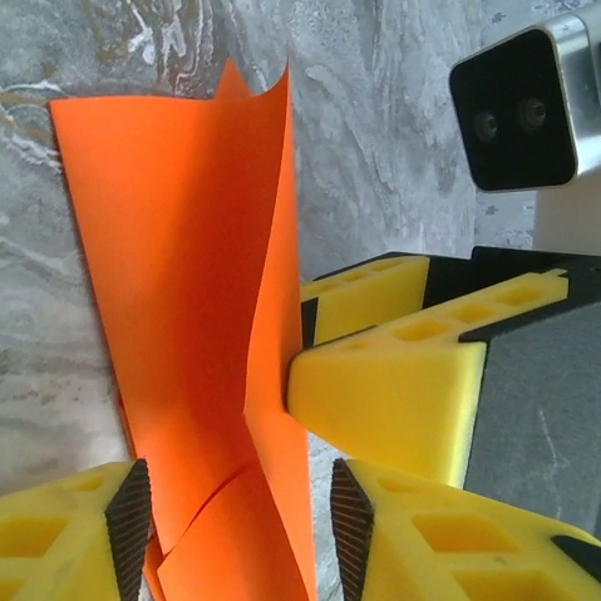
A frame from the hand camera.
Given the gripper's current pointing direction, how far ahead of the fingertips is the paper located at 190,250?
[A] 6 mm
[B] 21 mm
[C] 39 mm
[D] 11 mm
C
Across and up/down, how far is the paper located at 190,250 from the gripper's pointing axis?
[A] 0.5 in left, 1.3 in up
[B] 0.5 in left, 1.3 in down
A
